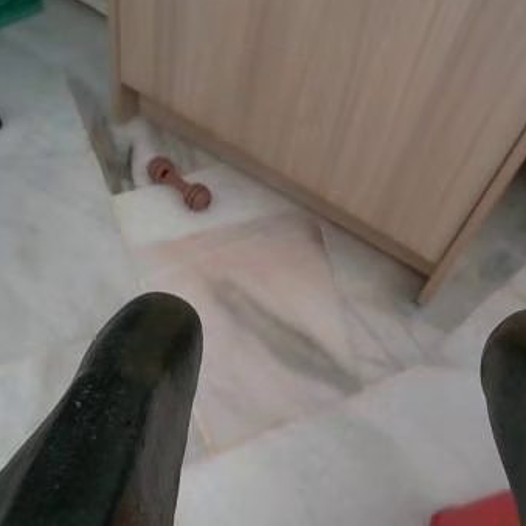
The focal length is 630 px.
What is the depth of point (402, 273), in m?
0.956
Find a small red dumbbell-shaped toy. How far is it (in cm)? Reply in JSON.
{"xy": [162, 171], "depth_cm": 93.7}
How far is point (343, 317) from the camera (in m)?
0.890
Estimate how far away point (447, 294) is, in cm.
95.4
